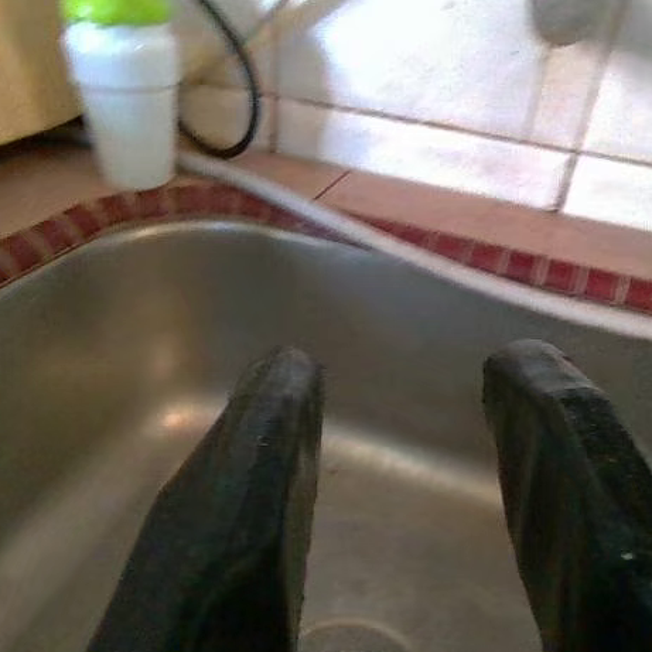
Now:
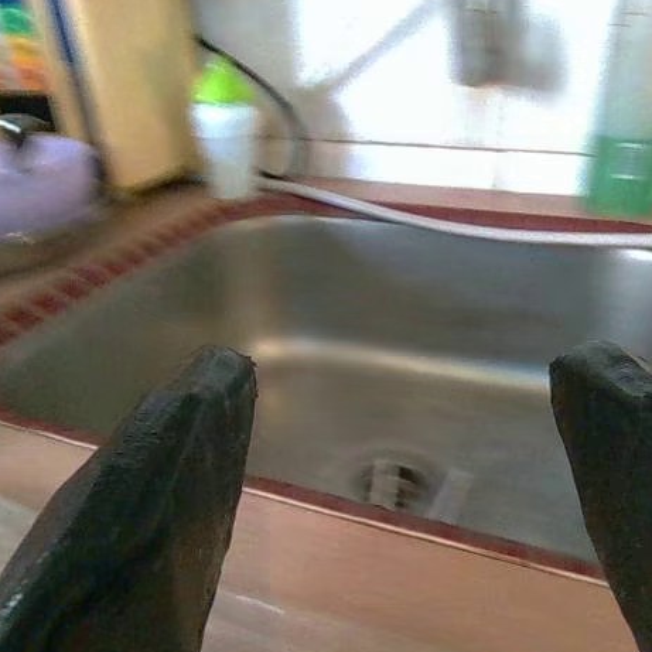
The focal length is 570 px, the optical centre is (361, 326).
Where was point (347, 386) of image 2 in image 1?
hidden
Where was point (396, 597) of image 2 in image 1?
out of view
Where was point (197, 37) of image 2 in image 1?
out of view
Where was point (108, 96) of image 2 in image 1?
out of view
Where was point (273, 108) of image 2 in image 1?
[214, 36]
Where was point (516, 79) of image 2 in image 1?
[623, 38]
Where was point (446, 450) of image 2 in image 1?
[438, 637]
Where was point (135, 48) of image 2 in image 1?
out of view
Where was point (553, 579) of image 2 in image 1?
out of view
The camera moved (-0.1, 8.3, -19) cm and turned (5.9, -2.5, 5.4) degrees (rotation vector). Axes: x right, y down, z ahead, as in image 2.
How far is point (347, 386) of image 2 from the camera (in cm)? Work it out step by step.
In image 1: hidden, so can't triangulate
Depth ~ 52.5 cm
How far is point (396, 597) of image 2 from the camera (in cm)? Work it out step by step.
In image 1: out of view, so can't triangulate
Depth ~ 15.9 cm
